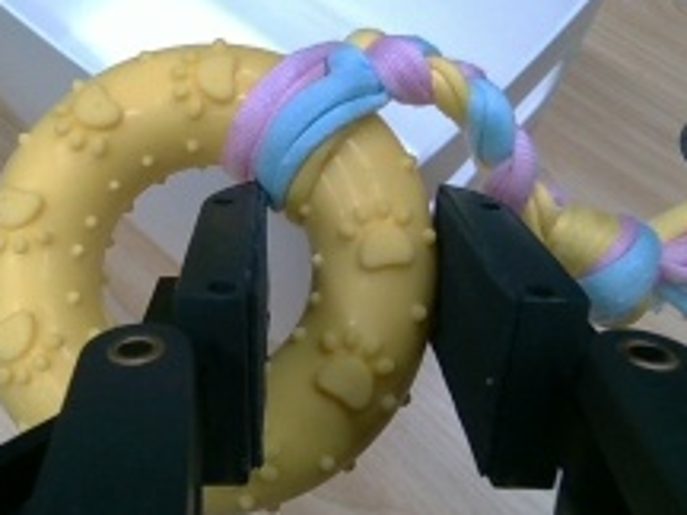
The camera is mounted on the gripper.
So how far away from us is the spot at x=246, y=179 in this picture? 4 inches
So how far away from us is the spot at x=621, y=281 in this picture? 4 inches
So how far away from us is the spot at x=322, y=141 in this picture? 4 inches
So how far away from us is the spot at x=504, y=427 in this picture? 3 inches
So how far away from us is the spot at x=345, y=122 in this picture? 4 inches
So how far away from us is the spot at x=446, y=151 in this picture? 8 inches
